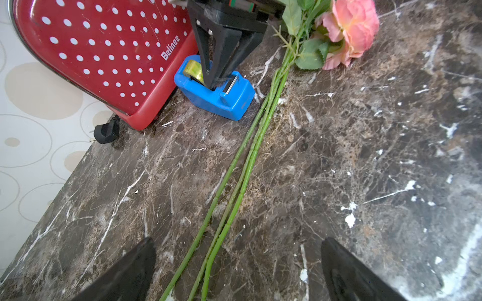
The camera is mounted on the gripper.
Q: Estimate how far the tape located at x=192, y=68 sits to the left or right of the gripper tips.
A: Left 6.2 cm
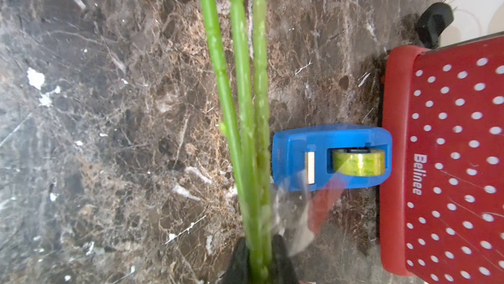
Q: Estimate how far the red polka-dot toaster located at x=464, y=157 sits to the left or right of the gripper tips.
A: Right 19.2 cm
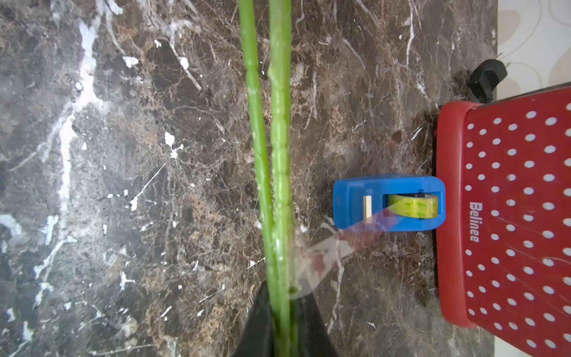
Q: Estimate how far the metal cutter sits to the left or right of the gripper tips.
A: Right 7.7 cm
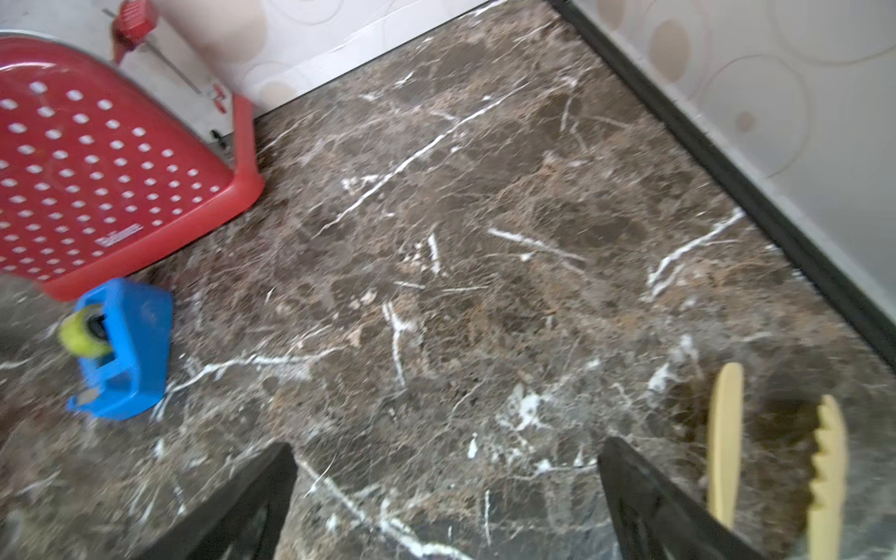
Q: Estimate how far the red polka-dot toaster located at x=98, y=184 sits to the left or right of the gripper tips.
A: Left 31.2 cm
